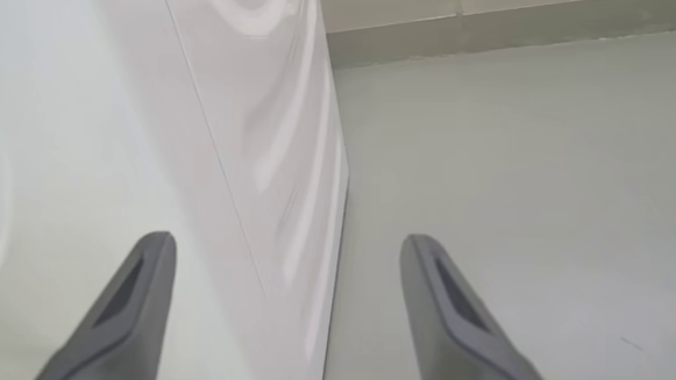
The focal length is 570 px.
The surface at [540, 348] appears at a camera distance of 53.1 centimetres.
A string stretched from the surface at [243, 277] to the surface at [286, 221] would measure 10.8 centimetres.
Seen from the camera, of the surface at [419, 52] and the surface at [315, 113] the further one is the surface at [419, 52].
